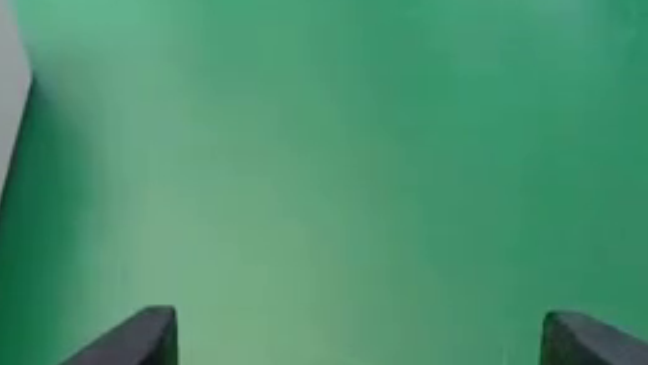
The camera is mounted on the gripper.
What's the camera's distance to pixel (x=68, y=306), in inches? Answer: Approx. 7.7 in
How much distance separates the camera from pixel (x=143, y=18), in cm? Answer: Approx. 26.8 cm
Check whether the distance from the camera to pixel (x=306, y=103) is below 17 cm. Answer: Nope
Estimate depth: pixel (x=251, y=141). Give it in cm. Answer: Approx. 22.8 cm
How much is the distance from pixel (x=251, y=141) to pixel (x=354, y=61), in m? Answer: Approx. 0.043 m
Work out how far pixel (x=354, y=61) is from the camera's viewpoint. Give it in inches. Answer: Approx. 9.7 in
